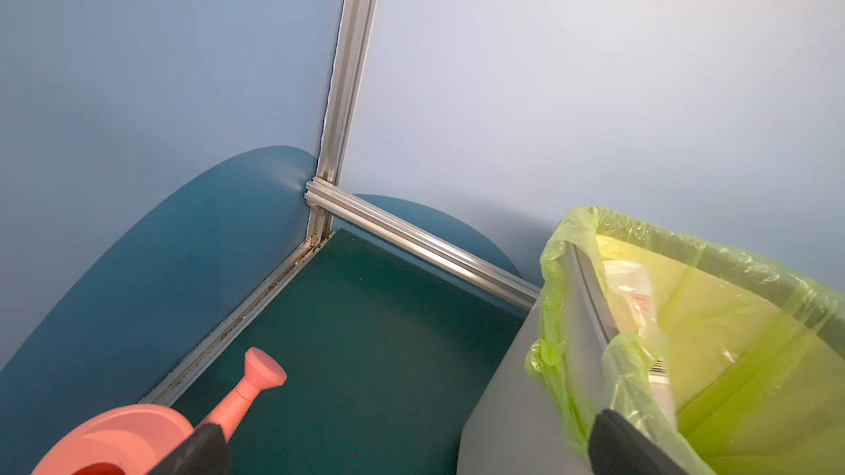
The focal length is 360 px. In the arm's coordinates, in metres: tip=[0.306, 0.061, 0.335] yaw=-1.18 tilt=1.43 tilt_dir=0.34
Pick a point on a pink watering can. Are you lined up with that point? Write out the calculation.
Pink watering can: at (117, 447)
Where the gripper would land, going straight down: below the picture
Offset right in the picture ≈ -0.129 m
Offset up in the picture ≈ 0.072 m
Picture right, in the arm's axes = (cos(yaw), sin(yaw)) = (cos(-1.18), sin(-1.18)) = (0.381, -0.925)
Picture up, in the arm's axes = (-sin(yaw), cos(yaw)) = (0.925, 0.381)
Move = offset right · picture right + offset up · picture up = -0.129 · (0.381, -0.925) + 0.072 · (0.925, 0.381) = (0.017, 0.147) m
New position = tip + move = (0.306, 0.061) + (0.017, 0.147) = (0.323, 0.208) m
Length of the move = √(0.017² + 0.147²) = 0.148 m
Lined up (within 0.02 m)? 0.148 ≥ 0.02, so no
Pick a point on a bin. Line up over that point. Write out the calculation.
Bin: at (508, 429)
Where the gripper would land, going straight down: below the picture
Offset right in the picture ≈ 0.146 m
Offset up in the picture ≈ 0.102 m
Picture right, in the arm's axes = (cos(yaw), sin(yaw)) = (cos(-1.18), sin(-1.18)) = (0.381, -0.925)
Picture up, in the arm's axes = (-sin(yaw), cos(yaw)) = (0.925, 0.381)
Move = offset right · picture right + offset up · picture up = 0.146 · (0.381, -0.925) + 0.102 · (0.925, 0.381) = (0.150, -0.096) m
New position = tip + move = (0.306, 0.061) + (0.150, -0.096) = (0.456, -0.035) m
Length of the move = √(0.150² + (-0.096)²) = 0.178 m
Already lined up (within 0.02 m)? 0.178 ≥ 0.02, so no
